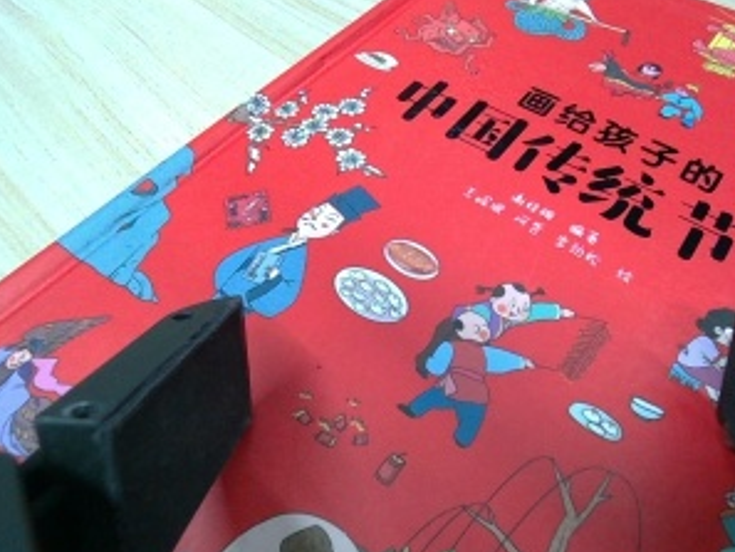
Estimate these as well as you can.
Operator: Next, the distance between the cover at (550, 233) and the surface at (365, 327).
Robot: 46 mm
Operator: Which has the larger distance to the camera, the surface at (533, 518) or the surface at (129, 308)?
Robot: the surface at (129, 308)
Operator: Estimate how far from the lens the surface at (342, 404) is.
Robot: 100 mm
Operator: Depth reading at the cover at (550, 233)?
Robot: 116 mm
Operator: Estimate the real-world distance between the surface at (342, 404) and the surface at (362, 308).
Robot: 21 mm
